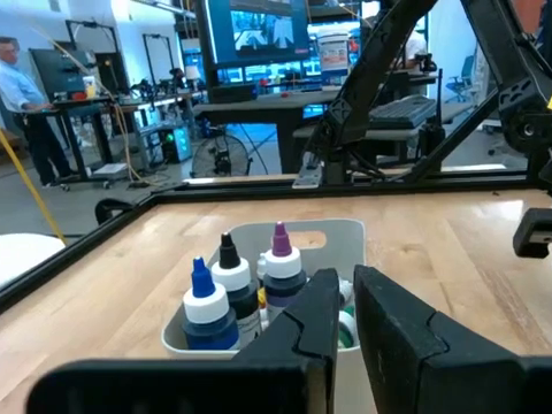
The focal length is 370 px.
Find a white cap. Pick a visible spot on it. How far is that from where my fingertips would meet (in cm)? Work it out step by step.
Where the fingertips would meet: at (342, 276), depth ≈ 11.0 cm
White cap: at (206, 309), depth ≈ 22.9 cm
Ahead = object depth − fingertip depth = 22.9 − 11.0 = 11.9 cm
Right of the fingertips ≈ -7.2 cm
Down from the fingertips ≈ 4.2 cm
Distance = √(ahead² + right² + down²) = √(11.9² + (-7.2)² + 4.2²) = 14.5 cm
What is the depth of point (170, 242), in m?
0.572
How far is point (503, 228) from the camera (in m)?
0.517
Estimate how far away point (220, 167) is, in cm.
341.3
